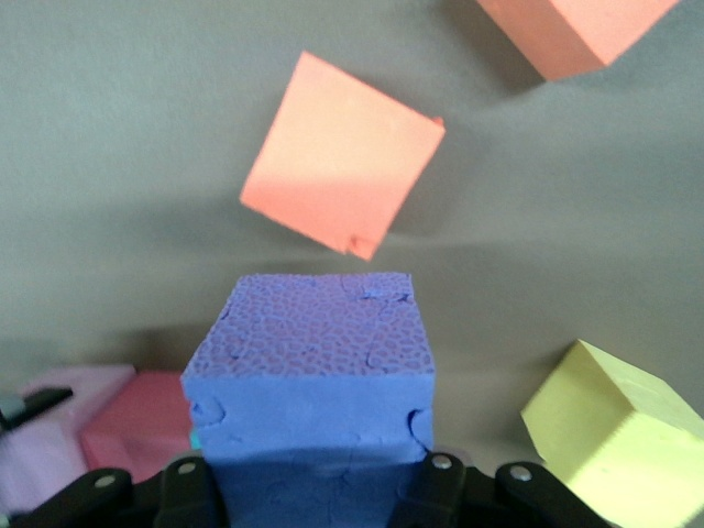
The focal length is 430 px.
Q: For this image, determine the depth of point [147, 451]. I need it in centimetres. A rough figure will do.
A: That's 22 cm.
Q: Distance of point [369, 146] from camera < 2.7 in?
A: no
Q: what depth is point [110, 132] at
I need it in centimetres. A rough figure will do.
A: 23 cm.
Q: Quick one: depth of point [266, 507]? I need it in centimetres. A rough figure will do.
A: Around 12 cm.
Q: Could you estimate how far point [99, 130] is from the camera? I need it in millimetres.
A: 226 mm from the camera.
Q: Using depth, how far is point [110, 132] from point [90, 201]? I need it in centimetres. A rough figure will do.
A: 4 cm or so.
